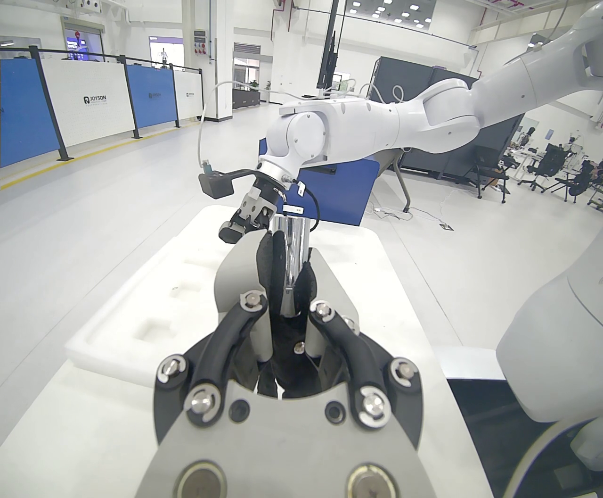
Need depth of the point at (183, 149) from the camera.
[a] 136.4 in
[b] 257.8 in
a
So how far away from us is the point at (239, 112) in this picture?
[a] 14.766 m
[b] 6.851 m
b
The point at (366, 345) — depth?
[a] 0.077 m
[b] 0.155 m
a
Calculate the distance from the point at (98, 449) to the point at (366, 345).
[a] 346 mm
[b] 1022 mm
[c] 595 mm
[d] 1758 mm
a
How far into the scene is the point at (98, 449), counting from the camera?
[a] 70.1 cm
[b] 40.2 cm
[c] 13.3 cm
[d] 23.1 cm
d
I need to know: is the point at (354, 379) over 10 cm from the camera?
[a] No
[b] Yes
a
